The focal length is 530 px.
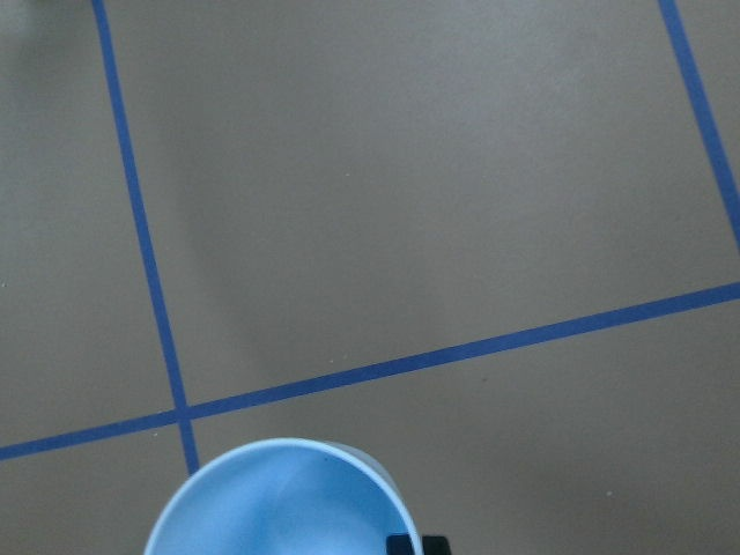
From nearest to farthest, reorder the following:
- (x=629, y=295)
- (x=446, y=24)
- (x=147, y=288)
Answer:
(x=629, y=295)
(x=446, y=24)
(x=147, y=288)

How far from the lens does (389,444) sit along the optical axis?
1.188 ft

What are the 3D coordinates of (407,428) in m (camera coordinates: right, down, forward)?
(0.025, 0.103, 0.360)

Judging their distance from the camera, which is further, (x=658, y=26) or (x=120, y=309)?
(x=120, y=309)

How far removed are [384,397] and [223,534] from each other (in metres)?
0.175

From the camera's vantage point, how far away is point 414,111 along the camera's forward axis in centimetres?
37.2

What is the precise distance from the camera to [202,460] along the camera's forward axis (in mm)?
388

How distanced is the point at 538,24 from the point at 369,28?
0.117 m

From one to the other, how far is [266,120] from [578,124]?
8.59 inches

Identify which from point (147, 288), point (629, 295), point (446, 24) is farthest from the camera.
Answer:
point (147, 288)

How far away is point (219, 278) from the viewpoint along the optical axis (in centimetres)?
39.3

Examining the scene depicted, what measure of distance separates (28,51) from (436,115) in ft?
1.123

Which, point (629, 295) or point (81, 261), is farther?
point (81, 261)

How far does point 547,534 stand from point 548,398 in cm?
8.6

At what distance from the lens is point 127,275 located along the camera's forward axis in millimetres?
407

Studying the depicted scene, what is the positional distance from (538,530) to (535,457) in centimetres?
4.6

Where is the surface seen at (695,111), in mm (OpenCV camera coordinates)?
(207, -105, 339)

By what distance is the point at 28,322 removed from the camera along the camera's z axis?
42.1cm

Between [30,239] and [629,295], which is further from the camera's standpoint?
[30,239]

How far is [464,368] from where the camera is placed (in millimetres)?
356

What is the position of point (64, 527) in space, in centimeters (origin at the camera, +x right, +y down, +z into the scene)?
(-23.3, 19.2, 40.4)

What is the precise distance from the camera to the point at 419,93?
0.373 m

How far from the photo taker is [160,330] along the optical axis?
0.399 metres
